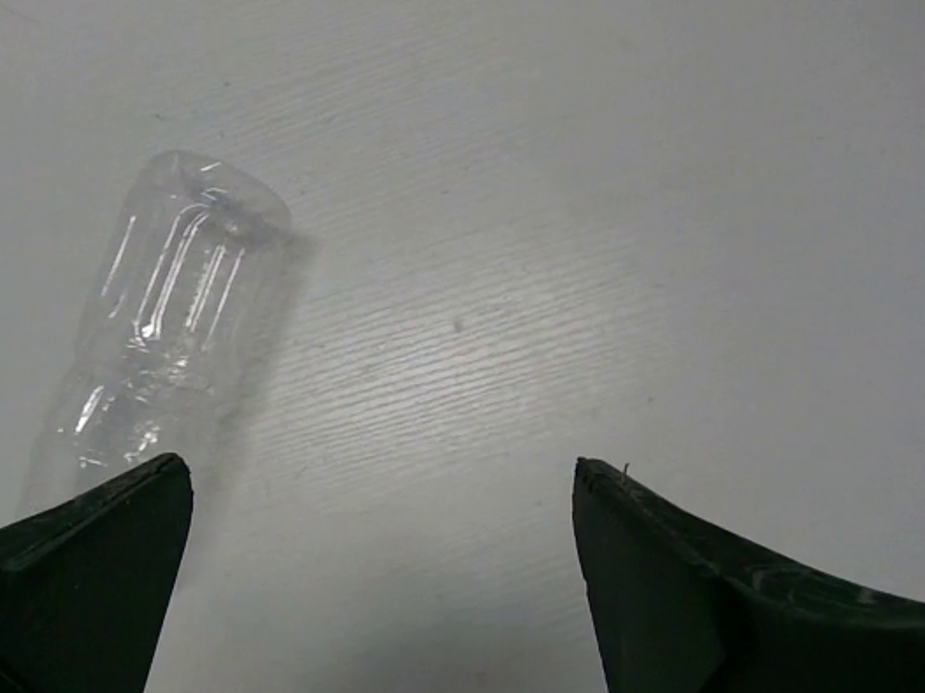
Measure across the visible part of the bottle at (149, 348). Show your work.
True span ≈ 8.3 cm
Opposite edges: (80, 322), (241, 384)
Apparent span = sqrt((241 - 80)^2 + (384 - 322)^2) = 173 px
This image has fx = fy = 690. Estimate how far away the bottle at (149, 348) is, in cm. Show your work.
Depth = focal length * true span / apparent span = 690 * 8.3 / 173 = 33.1 cm
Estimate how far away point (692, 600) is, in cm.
8.6
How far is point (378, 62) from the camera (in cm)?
32.7
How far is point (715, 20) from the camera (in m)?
0.318
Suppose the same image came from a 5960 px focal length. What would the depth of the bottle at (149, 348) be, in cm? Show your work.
Depth = focal length * true span / apparent span = 5960 * 8.3 / 173 = 285.9 cm
